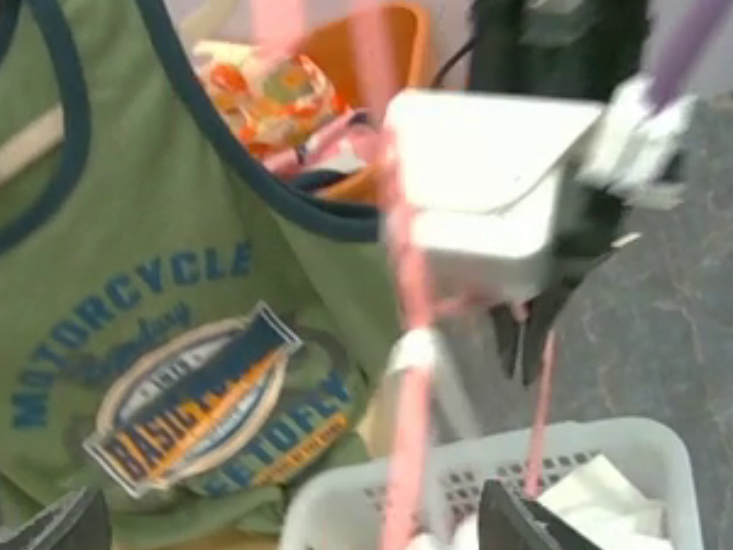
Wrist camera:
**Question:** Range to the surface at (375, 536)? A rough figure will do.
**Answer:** 67 centimetres.

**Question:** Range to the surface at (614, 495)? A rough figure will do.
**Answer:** 58 centimetres.

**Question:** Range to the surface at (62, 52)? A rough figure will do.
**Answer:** 57 centimetres.

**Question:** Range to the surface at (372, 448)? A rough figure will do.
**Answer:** 74 centimetres.

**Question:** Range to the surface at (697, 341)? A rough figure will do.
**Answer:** 73 centimetres.

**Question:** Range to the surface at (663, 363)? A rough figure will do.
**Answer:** 73 centimetres.

